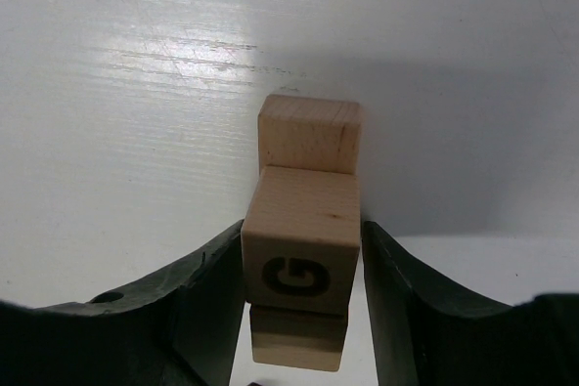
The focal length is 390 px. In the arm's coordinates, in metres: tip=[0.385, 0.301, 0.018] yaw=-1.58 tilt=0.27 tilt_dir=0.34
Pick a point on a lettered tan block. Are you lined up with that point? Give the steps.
Lettered tan block: at (298, 218)
Spot straight below the gripper: (307, 229)
Error right in the picture ~ 0.003 m
Error up in the picture ~ 0.034 m
Picture right, in the arm's axes = (cos(yaw), sin(yaw)) = (cos(-1.58), sin(-1.58)) = (-0.009, -1.000)
Picture up, in the arm's axes = (-sin(yaw), cos(yaw)) = (1.000, -0.009)
Move = error right * picture right + error up * picture up = 0.003 * (-0.009, -1.000) + 0.034 * (1.000, -0.009) = (0.034, -0.003) m
Target = tip + move = (0.385, 0.301) + (0.034, -0.003) = (0.419, 0.298) m
Distance to move = sqrt(0.034**2 + (-0.003)**2) = 0.034 m
Lined up (within 0.02 m)? 0.034 >= 0.02, so no
